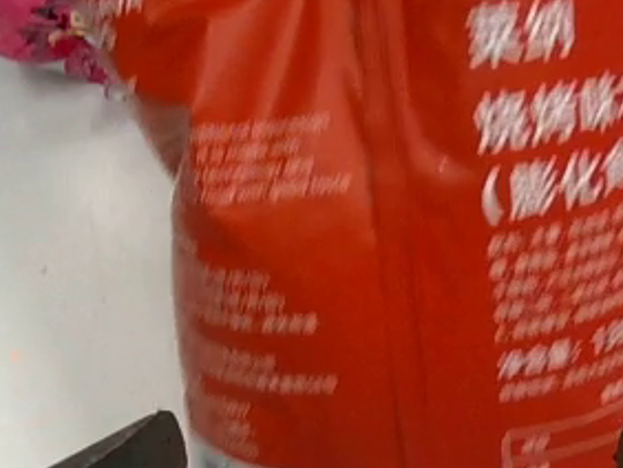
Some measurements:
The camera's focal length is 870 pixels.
Q: Can you estimate how far the point at column 420, row 120 is from the point at column 16, row 299 (centimeters)? No need to be exact.
A: 25
Q: I want to know how far the point at column 153, row 334 is from the camera. Use centimeters. No need to be exact.
A: 39
Q: How far does the camera sit from the point at column 420, row 120 (centimeters)? No need to be exact.
A: 20
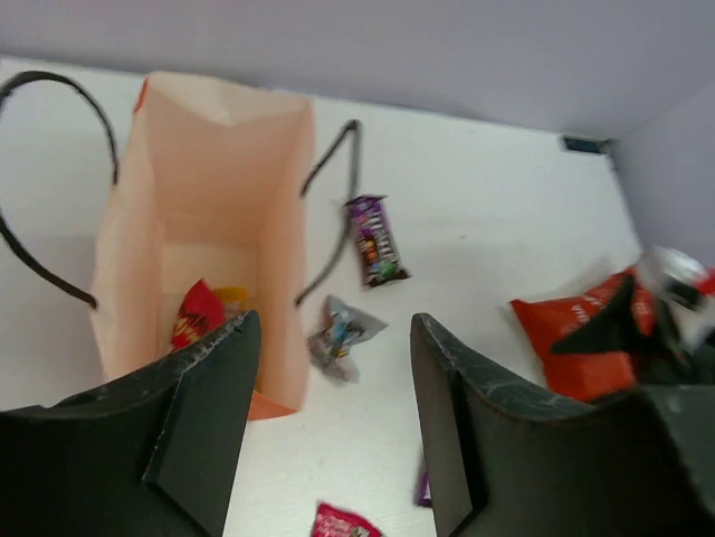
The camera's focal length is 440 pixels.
Q: Can you estimate how far the point at column 553, row 184 is from the point at column 525, row 94 (centimeters)? No need to be exact.
A: 16
Q: I want to know how far the point at column 525, row 94 is from the camera. Use centimeters. No need to be exact.
A: 72
Q: How far does the camera sit from the point at column 603, row 47 (centimeters)? No need to be exact.
A: 63
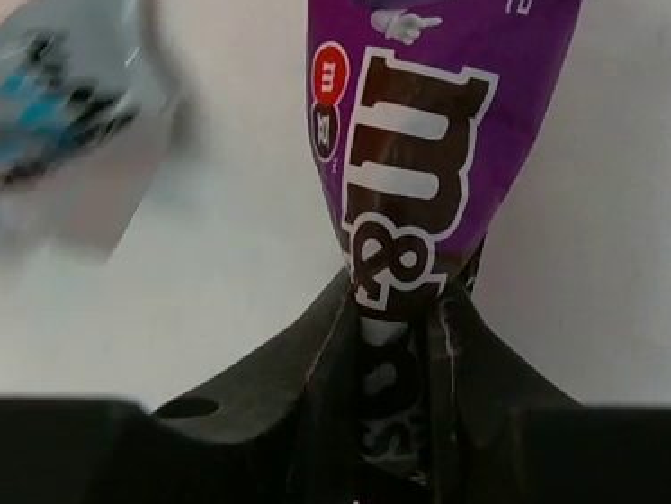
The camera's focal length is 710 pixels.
Q: Can you estimate how far the point at column 297, row 114 is from the point at column 317, row 501 (centimeters)? No need to be exact.
A: 12
Q: I want to know how far the point at column 40, row 441 is from the camera. Use centimeters. No need to be exact.
A: 4
Q: How far does the camera sit from the point at column 438, row 270 (centimeters)? No need to be exact.
A: 12
